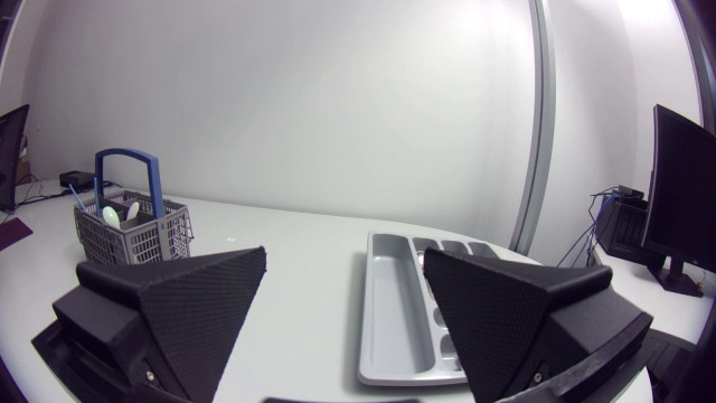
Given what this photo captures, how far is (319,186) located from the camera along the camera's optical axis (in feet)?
2.631

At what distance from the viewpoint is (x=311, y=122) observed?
2.491 ft

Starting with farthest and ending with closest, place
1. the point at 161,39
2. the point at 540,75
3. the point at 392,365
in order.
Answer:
the point at 161,39 > the point at 540,75 > the point at 392,365

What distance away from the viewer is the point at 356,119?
761 mm

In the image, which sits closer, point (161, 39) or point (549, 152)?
point (549, 152)

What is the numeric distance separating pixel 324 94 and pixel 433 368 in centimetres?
73.4

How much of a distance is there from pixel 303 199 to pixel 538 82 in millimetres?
819

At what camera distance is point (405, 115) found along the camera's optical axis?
762 millimetres

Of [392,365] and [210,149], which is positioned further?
[210,149]

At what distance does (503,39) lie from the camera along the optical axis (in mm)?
699

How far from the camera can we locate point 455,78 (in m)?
0.736

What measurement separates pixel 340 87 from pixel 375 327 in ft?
2.159

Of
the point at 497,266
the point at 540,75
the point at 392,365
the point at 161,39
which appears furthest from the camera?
the point at 161,39

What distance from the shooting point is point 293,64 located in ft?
2.350

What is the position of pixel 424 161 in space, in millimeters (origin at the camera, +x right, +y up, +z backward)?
(248, 87, -795)

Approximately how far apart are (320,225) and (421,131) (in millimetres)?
426

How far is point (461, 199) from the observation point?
825 mm

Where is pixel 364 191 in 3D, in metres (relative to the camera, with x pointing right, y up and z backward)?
(0.052, -0.011, -0.811)

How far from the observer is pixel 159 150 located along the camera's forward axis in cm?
75.7

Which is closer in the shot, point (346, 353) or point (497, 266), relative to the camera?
point (497, 266)

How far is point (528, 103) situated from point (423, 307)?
2.890ft

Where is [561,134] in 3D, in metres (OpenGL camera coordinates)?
(0.881, 0.222, -0.760)

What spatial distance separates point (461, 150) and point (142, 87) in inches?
48.02
